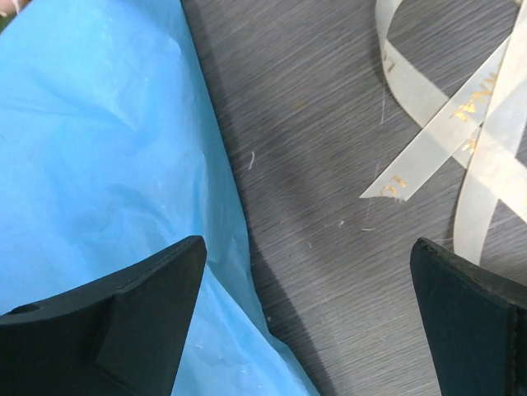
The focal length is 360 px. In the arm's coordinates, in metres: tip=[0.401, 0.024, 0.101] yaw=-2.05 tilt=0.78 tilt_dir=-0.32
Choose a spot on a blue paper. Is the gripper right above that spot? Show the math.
Blue paper: at (101, 179)
Spot straight below the gripper: (327, 216)
Error right in the image ≈ -0.122 m
Error up in the image ≈ 0.027 m
Image right, in the arm's axes = (cos(yaw), sin(yaw)) = (cos(-2.05), sin(-2.05)) = (-0.461, -0.887)
Image up, in the arm's axes = (-sin(yaw), cos(yaw)) = (0.887, -0.461)
Move = error right × image right + error up × image up = -0.122 × (-0.461, -0.887) + 0.027 × (0.887, -0.461) = (0.080, 0.096) m
Goal = tip + move = (0.401, 0.024) + (0.080, 0.096) = (0.481, 0.120) m
Distance to move = √(0.080² + 0.096²) = 0.125 m
Lined up (within 0.02 m)? 0.125 ≥ 0.02, so no
